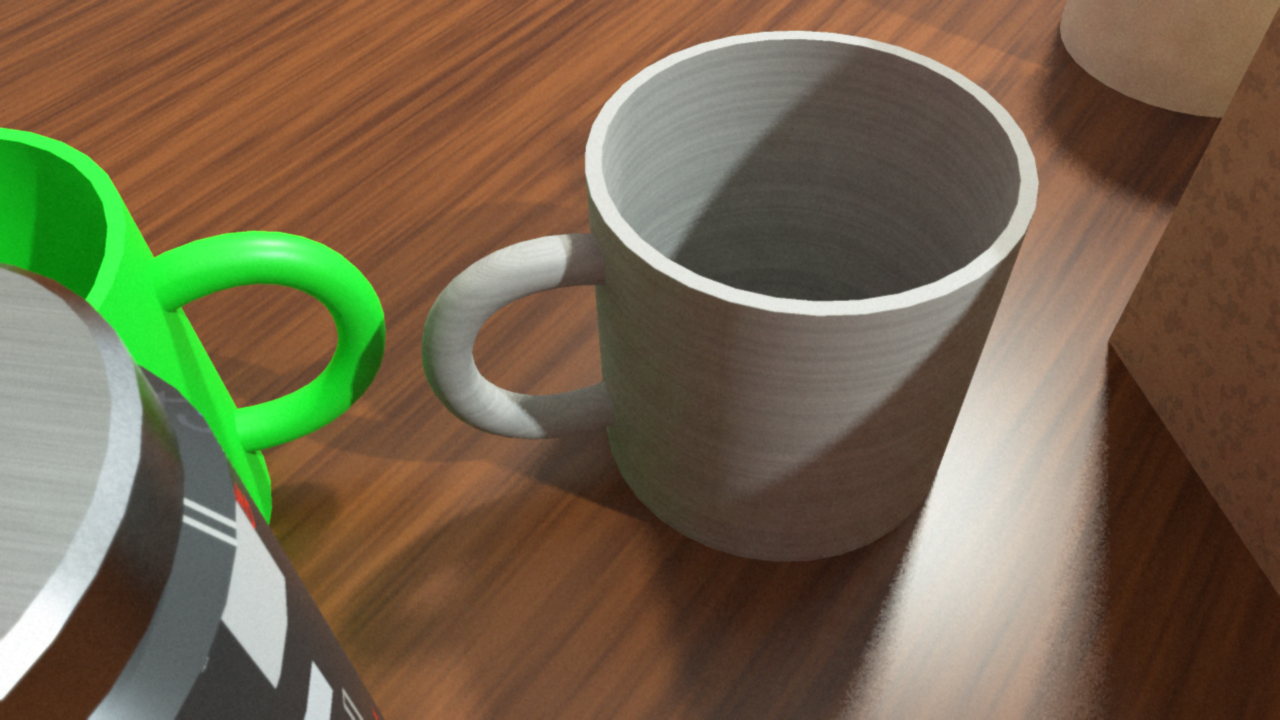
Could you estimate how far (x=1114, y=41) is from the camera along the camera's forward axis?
0.317 metres

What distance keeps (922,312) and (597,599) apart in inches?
3.77

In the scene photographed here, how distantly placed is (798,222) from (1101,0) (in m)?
0.155

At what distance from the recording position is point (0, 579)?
0.082 meters

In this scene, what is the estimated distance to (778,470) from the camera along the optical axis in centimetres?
18.9

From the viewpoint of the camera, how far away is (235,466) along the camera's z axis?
8.17 inches

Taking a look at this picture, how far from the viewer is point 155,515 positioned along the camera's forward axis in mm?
95

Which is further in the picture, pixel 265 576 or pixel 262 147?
pixel 262 147

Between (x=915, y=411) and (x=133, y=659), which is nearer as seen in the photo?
(x=133, y=659)

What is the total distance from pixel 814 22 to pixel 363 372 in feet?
0.745

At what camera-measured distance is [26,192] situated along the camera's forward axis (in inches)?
7.79

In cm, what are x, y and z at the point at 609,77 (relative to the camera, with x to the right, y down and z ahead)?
(-1.0, -9.7, 33.6)

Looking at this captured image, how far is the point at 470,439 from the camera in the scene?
0.784 feet

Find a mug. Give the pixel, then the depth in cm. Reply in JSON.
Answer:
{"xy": [775, 216], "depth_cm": 24.4}

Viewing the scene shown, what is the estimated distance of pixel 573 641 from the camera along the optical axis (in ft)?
0.672

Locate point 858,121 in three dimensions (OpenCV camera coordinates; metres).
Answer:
(0.048, -0.053, 0.217)

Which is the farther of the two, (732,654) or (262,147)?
(262,147)

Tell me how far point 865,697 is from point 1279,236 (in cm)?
12.1
